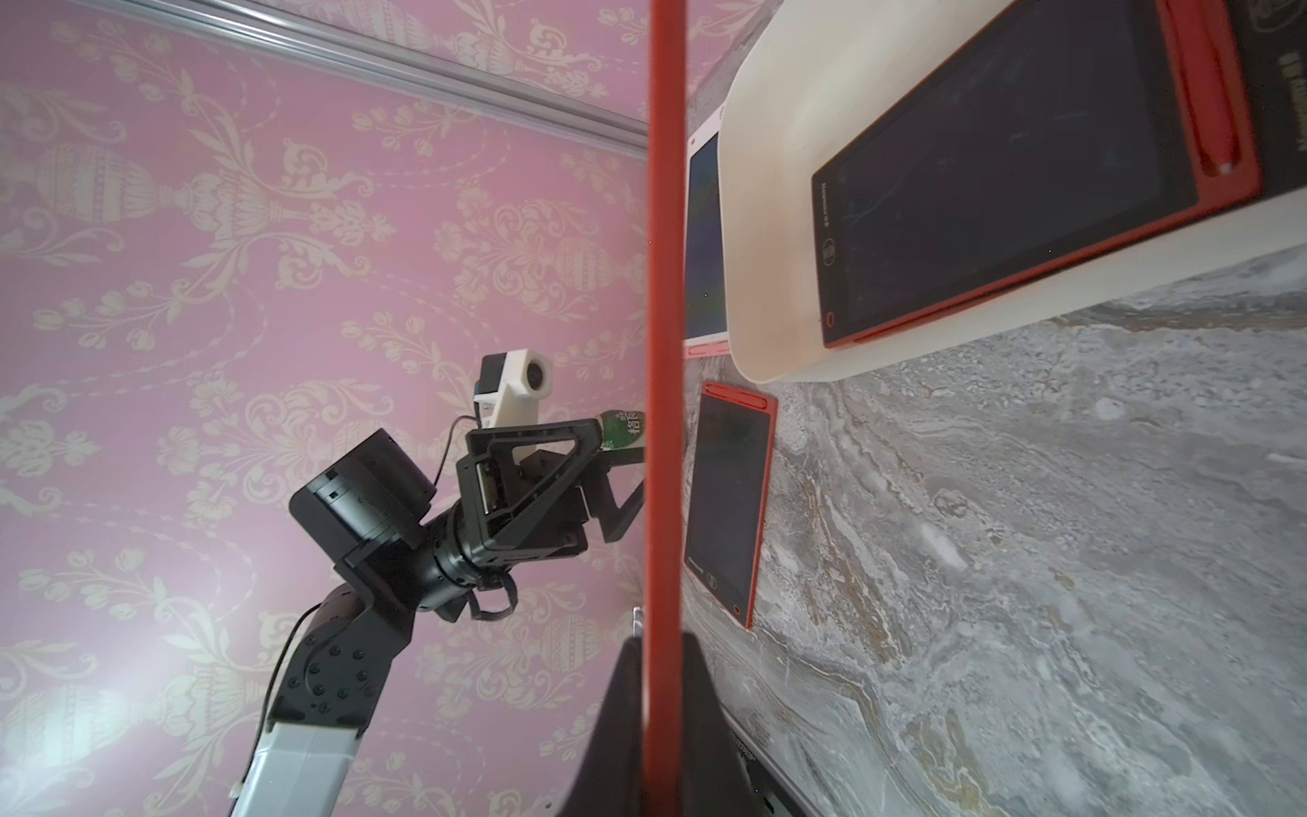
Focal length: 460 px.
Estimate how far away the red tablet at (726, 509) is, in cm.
48.8
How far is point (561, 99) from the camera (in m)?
0.69
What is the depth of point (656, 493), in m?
0.06
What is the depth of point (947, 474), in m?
0.29
